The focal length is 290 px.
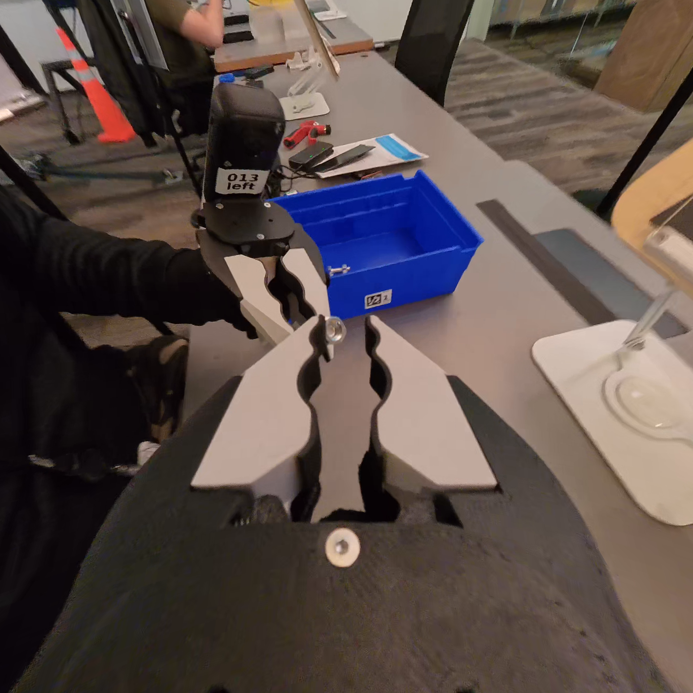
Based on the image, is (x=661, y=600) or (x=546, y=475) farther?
(x=661, y=600)

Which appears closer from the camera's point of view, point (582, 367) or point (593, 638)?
point (593, 638)

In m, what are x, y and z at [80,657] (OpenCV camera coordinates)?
(-0.035, 0.041, 0.038)

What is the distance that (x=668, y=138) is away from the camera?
2.038 meters

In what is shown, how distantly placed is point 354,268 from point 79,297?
37.9cm

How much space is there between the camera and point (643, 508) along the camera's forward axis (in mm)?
286

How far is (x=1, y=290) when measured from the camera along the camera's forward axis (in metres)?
0.264

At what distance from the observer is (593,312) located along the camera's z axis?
426 mm

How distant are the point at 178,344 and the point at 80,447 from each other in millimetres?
204

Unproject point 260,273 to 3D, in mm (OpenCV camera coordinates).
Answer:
(-65, -55, 219)

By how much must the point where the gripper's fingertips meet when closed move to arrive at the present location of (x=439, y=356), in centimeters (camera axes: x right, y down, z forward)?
(12.9, 2.9, 25.1)

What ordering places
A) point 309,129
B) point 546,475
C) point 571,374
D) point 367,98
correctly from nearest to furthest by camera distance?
point 546,475 → point 571,374 → point 309,129 → point 367,98

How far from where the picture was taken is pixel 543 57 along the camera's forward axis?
3.132 m

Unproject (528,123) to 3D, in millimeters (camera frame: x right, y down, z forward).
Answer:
(1449, -1776, 2313)

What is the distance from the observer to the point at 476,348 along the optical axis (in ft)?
1.334

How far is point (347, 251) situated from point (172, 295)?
0.314 metres

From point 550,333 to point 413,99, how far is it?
3.259ft

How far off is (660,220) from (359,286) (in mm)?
298

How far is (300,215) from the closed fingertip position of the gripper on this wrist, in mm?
413

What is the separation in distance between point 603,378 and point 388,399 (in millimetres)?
415

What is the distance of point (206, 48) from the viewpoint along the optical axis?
54.67 inches

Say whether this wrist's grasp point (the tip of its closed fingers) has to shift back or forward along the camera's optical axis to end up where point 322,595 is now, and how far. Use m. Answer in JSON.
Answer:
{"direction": "back", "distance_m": 0.109}

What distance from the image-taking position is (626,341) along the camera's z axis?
36.8 cm

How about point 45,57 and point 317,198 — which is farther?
point 45,57

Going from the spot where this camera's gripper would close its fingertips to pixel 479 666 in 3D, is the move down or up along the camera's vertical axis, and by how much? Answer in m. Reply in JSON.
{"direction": "down", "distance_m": 0.057}

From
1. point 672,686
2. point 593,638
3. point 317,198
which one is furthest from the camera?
point 317,198

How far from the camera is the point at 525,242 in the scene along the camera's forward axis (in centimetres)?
52.2
